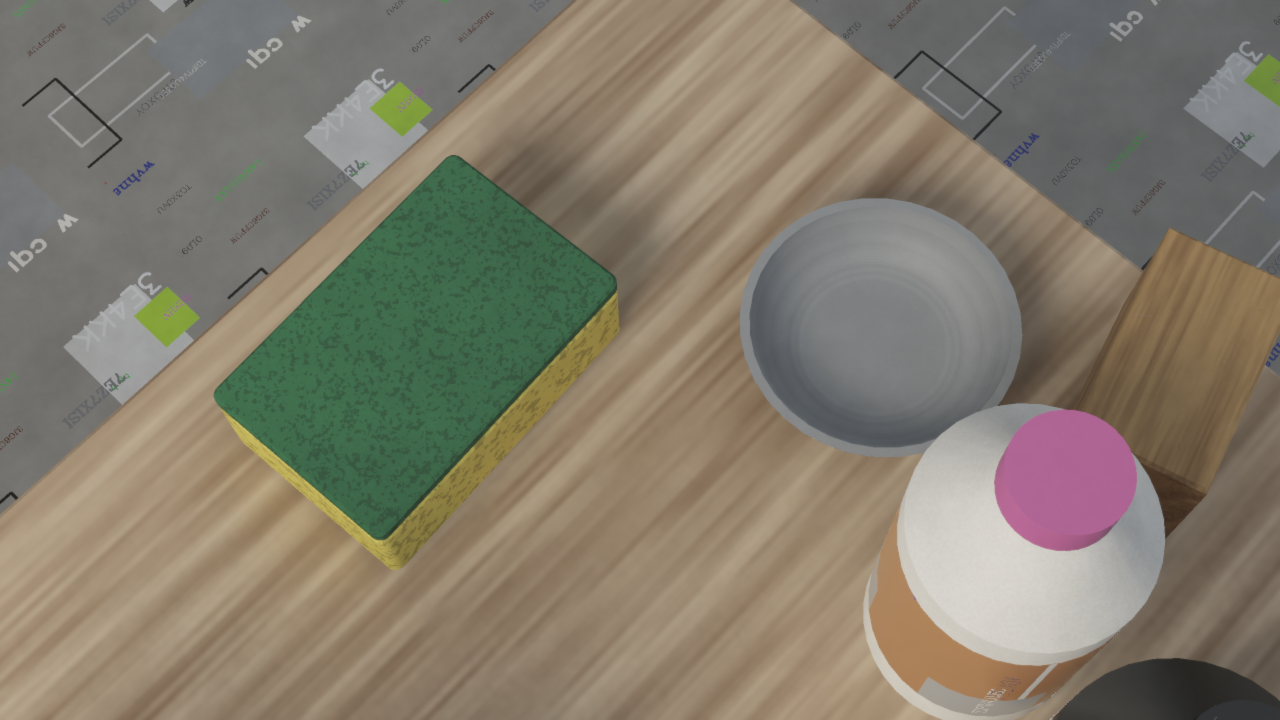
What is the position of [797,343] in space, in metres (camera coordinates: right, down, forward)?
(0.050, -0.005, 0.559)

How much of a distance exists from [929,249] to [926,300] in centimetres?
1.6

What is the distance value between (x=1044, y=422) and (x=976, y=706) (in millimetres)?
119

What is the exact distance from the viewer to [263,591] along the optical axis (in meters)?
0.535

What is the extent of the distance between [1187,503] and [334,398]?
0.245 m

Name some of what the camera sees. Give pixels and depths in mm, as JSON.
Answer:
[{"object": "bottle", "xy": [1011, 561], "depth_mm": 417}, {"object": "sponge", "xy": [422, 359], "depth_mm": 521}]

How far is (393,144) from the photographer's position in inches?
58.15

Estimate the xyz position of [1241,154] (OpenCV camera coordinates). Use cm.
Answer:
(49.7, -17.0, 146.5)

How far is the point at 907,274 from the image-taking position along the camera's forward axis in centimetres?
56.7

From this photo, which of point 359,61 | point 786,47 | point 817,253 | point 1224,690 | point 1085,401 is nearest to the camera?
point 1224,690

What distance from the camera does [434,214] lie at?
0.539 metres

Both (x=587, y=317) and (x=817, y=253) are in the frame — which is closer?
(x=587, y=317)

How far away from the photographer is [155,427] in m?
0.555

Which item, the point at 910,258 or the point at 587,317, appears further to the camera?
the point at 910,258

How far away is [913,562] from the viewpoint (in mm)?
437

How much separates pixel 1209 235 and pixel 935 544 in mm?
1089

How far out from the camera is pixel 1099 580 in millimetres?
420

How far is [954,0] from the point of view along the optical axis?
152.4cm
